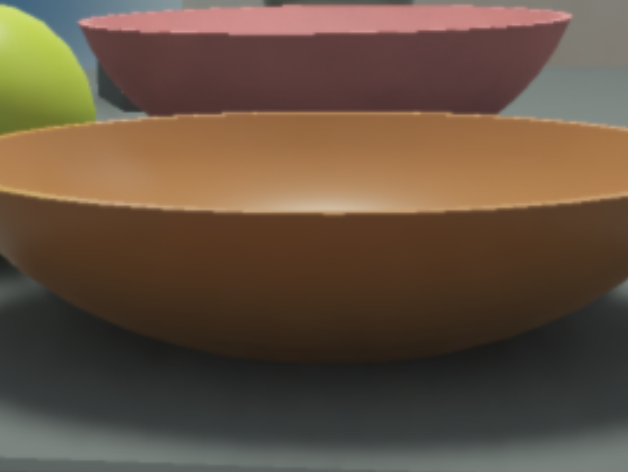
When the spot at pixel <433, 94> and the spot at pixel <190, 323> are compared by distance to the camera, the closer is the spot at pixel <190, 323>.
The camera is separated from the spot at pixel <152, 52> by 61.9 cm.
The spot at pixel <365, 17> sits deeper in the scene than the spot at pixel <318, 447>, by 45.4 cm.
